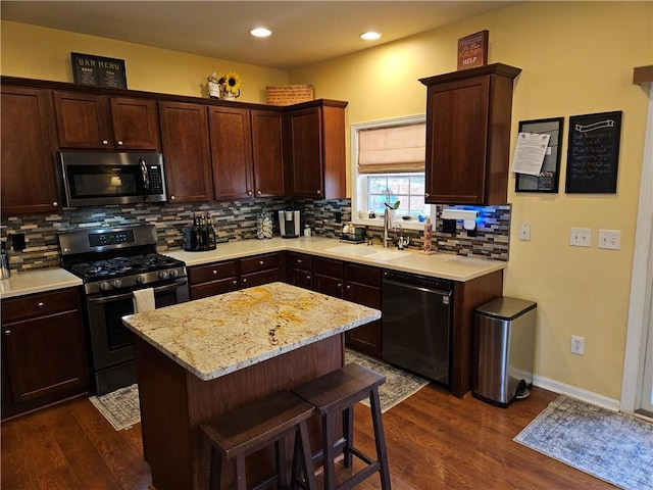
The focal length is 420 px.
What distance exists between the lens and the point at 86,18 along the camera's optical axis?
10.0 ft

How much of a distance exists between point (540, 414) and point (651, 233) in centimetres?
131

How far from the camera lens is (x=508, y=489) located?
2.05m

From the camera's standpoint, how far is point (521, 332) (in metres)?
2.86

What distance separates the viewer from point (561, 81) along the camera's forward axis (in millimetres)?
2746

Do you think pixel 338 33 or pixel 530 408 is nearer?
pixel 530 408

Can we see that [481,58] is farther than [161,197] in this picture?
No

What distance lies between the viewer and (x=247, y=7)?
2.88m

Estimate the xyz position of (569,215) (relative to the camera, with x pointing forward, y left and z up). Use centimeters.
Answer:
(279, -162, 19)

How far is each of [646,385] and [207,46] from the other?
423 cm

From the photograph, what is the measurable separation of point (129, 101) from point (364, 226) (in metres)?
2.35

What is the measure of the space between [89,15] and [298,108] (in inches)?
75.3

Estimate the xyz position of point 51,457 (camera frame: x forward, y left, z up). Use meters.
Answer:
(2.39, 1.57, -1.22)

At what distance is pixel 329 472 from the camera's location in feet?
5.69

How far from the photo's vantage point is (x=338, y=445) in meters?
2.21

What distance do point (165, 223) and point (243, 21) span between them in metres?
1.90

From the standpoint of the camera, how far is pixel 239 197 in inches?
164

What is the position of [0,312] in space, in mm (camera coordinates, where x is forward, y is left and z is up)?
(2648, 2068, -430)

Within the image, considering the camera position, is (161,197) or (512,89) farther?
(161,197)

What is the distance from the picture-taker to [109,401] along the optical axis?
2.97 metres

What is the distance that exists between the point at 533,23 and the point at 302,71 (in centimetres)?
247
